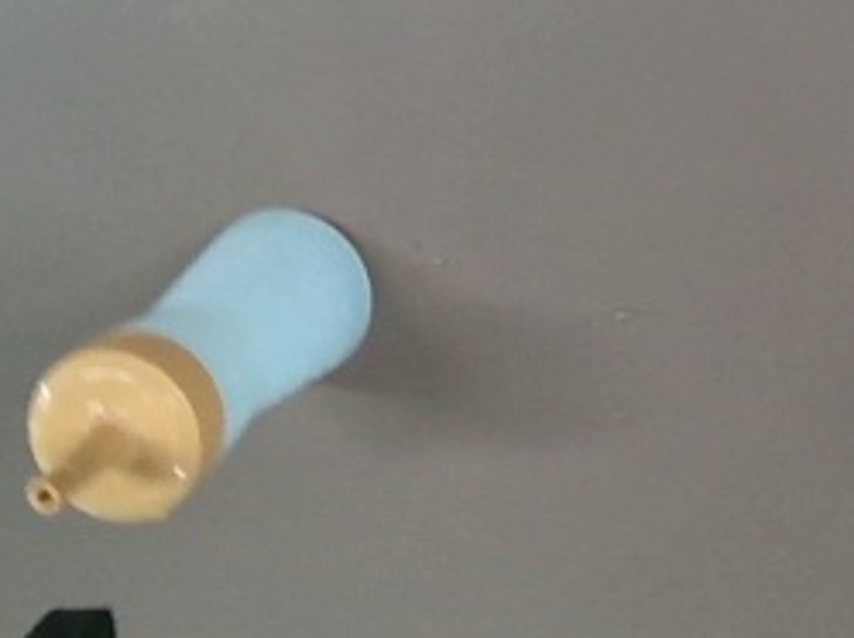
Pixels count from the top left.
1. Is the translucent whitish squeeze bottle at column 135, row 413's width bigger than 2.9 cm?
Yes
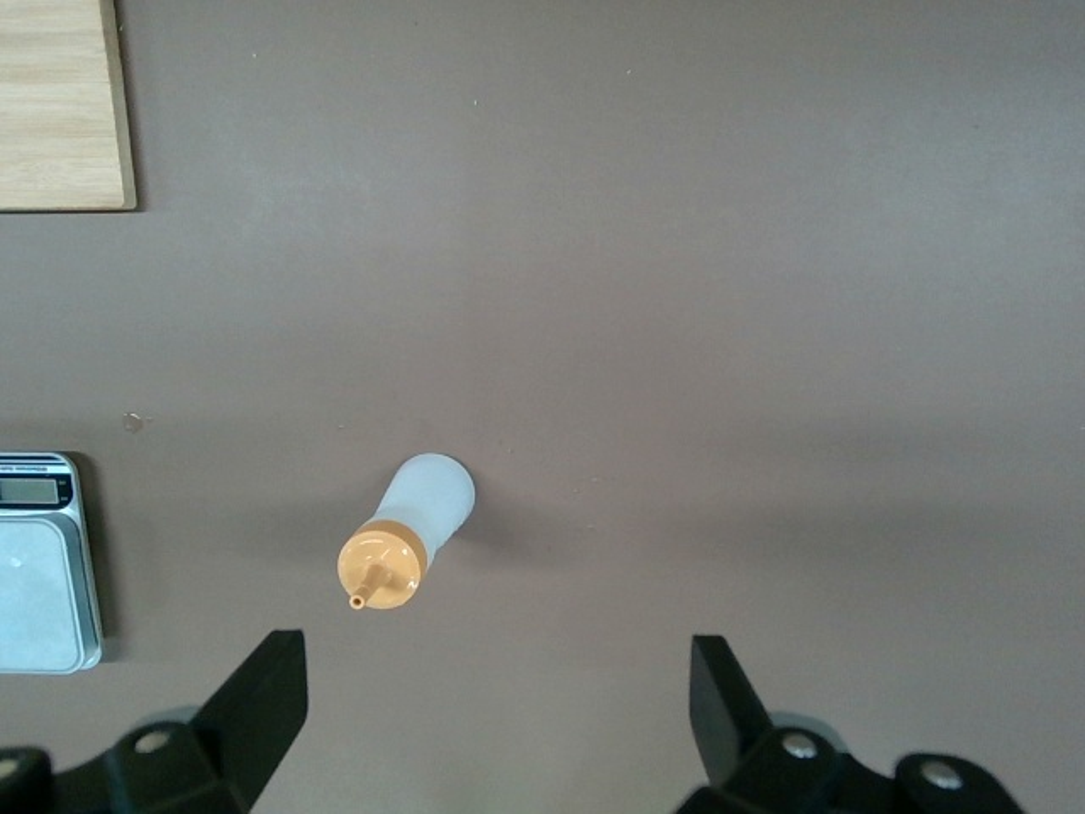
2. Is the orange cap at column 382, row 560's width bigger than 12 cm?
No
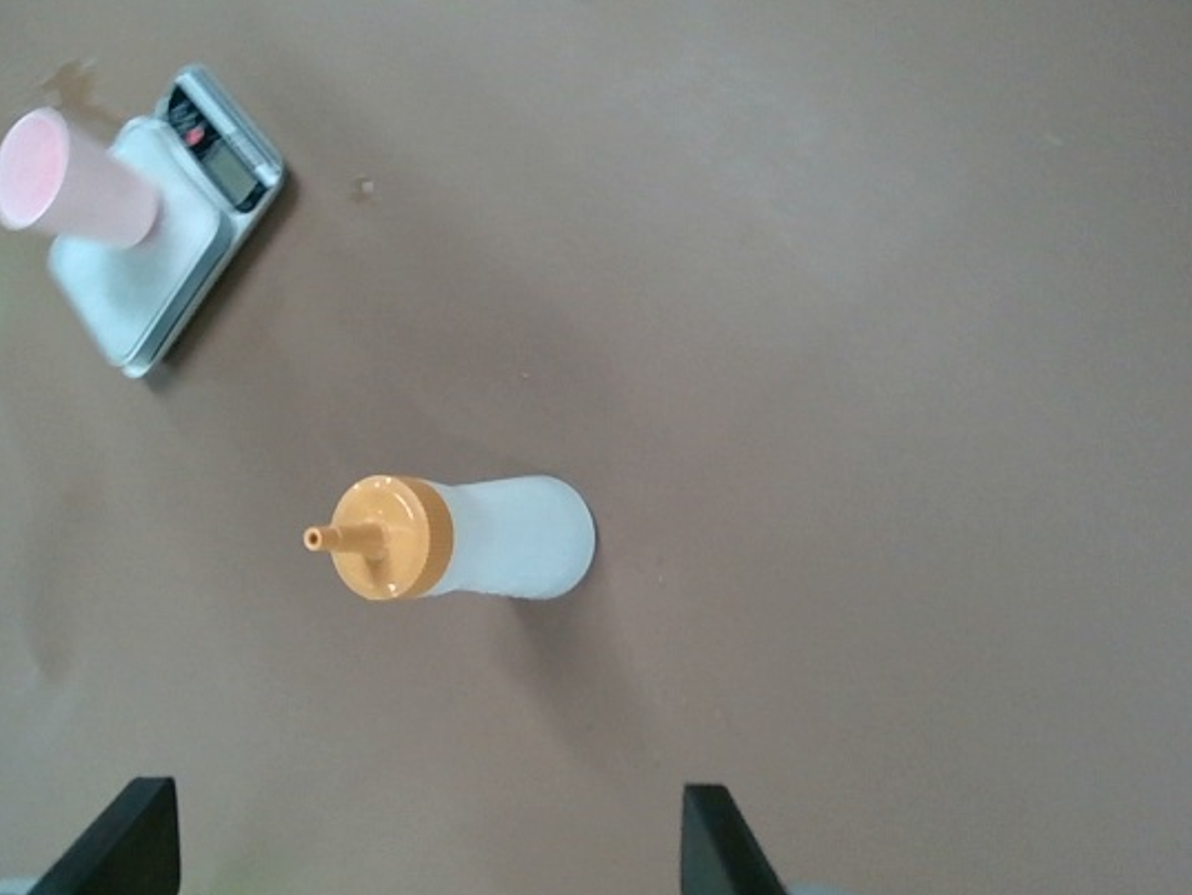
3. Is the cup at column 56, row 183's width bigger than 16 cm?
No
